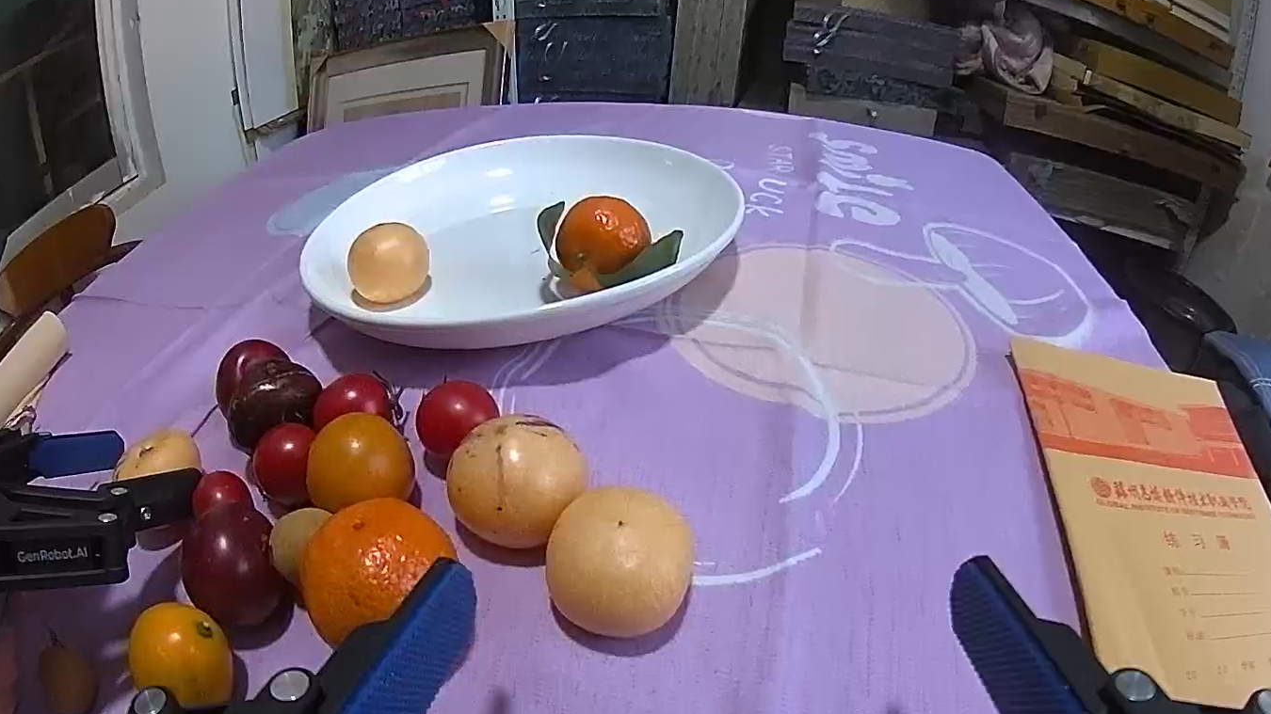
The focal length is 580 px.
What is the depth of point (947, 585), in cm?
17.6
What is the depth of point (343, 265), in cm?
28.1
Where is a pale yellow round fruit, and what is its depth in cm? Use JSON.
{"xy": [618, 548], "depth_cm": 14.8}
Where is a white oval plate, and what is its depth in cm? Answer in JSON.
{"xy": [476, 200], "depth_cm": 36.9}
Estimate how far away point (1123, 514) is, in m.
0.192
